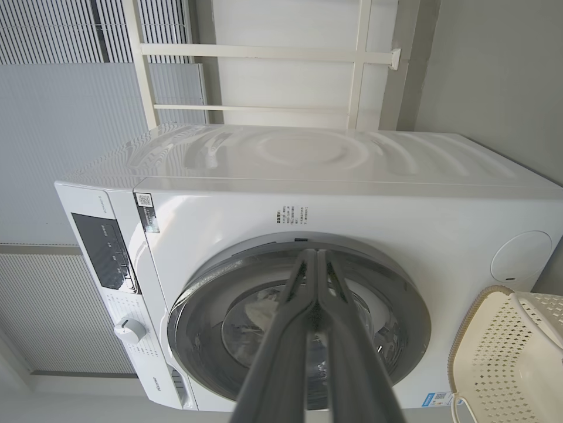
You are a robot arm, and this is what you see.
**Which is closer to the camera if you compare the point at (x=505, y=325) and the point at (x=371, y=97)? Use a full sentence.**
Of the two, the point at (x=505, y=325) and the point at (x=371, y=97), the one nearest the camera is the point at (x=505, y=325).

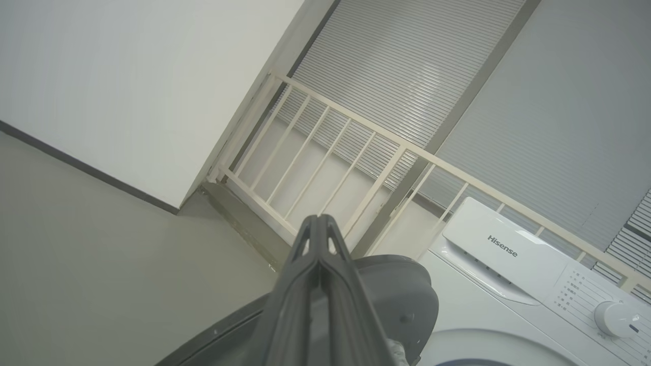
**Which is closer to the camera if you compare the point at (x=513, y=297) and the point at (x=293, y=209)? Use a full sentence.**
Of the two, the point at (x=513, y=297) and the point at (x=293, y=209), the one nearest the camera is the point at (x=513, y=297).

